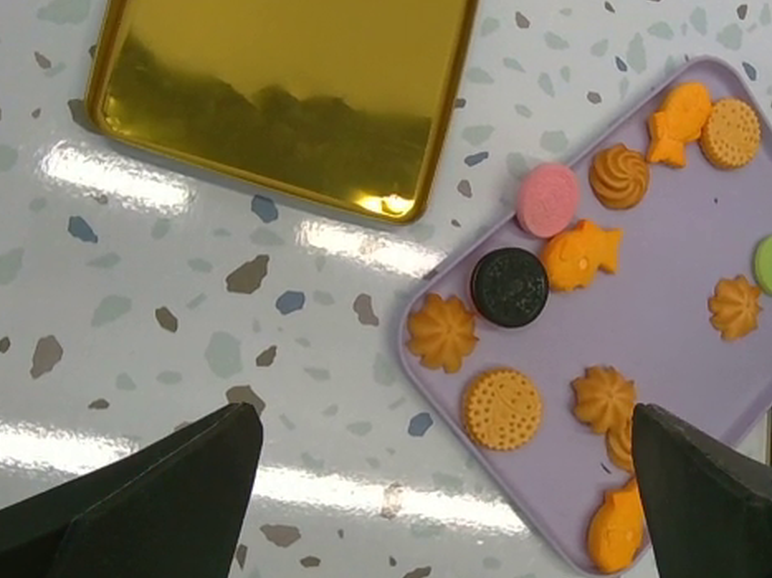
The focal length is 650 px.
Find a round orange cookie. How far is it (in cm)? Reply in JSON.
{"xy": [729, 141], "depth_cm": 43.3}
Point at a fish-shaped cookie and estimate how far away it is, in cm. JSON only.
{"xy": [587, 248], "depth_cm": 38.8}
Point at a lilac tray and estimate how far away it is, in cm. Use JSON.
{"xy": [638, 322], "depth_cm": 41.7}
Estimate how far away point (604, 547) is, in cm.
38.6
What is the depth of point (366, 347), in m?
0.357
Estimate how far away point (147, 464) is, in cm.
10.4
